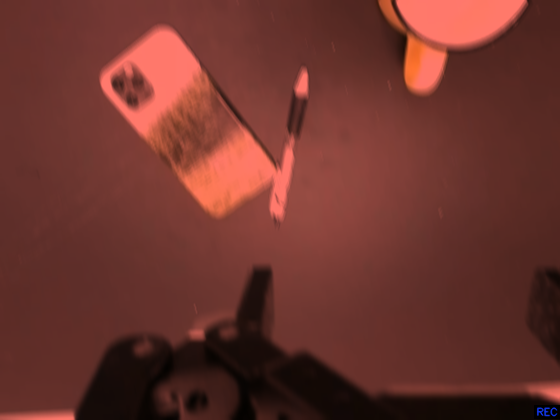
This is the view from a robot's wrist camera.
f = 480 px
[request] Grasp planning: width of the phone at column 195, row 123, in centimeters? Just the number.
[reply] 7.6
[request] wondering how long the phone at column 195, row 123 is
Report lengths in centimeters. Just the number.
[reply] 15.0
